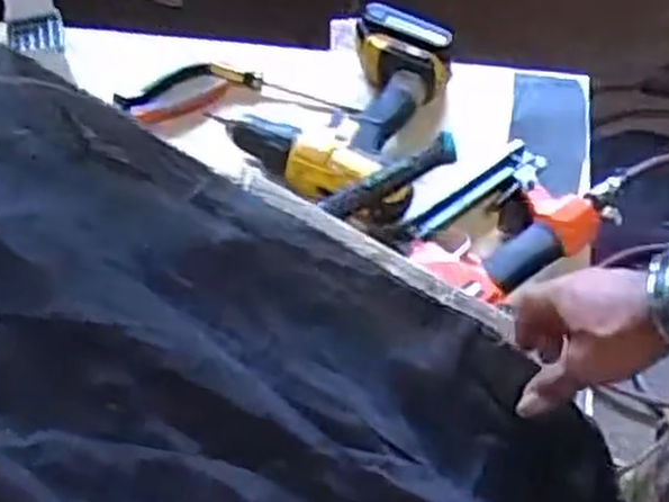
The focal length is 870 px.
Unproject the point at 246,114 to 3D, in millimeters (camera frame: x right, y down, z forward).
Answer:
(-93, -144, 920)

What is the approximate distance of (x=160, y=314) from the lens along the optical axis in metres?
0.465

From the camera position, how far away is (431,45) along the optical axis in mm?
902

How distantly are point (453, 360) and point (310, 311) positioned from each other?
0.119 metres

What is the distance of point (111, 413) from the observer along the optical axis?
0.431 metres

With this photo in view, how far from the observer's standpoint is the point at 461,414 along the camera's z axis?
59.7 centimetres

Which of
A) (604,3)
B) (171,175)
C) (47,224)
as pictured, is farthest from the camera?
(604,3)

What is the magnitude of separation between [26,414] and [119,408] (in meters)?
0.048

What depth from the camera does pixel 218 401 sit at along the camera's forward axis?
473 mm

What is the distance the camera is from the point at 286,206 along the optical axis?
0.548 m

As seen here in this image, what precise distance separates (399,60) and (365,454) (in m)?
0.492

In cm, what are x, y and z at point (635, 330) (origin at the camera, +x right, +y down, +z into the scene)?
(17.8, 4.7, 51.8)

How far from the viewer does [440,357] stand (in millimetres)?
589

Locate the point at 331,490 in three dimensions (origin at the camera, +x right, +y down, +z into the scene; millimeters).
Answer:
(-2, 137, 499)

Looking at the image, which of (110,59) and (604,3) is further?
(604,3)

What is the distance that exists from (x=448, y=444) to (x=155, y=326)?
0.225 m

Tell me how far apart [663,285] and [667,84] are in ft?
3.760

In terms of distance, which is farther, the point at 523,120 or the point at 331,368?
the point at 523,120

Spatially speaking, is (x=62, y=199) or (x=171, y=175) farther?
(x=171, y=175)

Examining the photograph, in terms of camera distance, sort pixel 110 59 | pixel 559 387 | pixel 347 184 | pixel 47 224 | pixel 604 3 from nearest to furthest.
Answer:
1. pixel 47 224
2. pixel 559 387
3. pixel 347 184
4. pixel 110 59
5. pixel 604 3

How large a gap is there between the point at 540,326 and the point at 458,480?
0.412 feet

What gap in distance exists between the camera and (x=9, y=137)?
17.36 inches

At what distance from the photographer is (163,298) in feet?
1.539
